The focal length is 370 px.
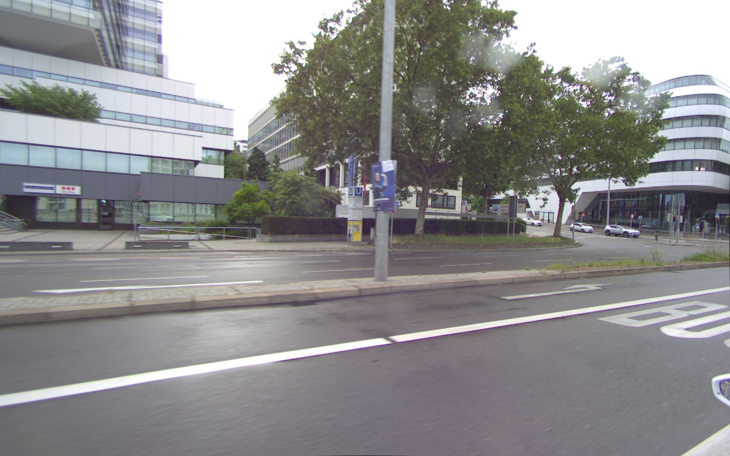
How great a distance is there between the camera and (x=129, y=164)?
35400 mm

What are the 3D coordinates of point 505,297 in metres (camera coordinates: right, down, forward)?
(2.89, 1.35, 7.84)

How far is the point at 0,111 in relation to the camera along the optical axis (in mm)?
30322

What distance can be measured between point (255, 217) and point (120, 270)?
90.6 ft

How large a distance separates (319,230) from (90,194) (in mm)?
22291

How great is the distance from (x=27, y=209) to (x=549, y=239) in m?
45.8

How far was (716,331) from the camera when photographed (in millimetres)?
5837

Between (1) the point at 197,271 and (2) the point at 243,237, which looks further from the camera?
(2) the point at 243,237

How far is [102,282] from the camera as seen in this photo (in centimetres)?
875

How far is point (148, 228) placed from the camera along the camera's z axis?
30532 millimetres

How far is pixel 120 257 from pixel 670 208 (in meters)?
63.0

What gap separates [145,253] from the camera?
663 inches

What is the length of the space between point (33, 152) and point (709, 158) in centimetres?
9300

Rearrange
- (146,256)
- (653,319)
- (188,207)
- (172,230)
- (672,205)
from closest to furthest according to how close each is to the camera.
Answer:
(653,319) → (146,256) → (172,230) → (188,207) → (672,205)

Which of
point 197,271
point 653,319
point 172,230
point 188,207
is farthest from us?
point 188,207

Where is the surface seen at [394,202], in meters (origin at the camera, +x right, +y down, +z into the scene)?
(0.64, -0.65, 9.07)

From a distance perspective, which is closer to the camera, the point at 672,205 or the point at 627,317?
the point at 627,317

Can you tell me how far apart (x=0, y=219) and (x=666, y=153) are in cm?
8971

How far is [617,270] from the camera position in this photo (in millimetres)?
13490

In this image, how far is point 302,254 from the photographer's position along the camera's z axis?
62.3 ft

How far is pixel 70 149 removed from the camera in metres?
33.2

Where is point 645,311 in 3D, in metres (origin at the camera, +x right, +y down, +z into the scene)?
(5.07, 1.42, 6.84)

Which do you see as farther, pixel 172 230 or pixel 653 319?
pixel 172 230
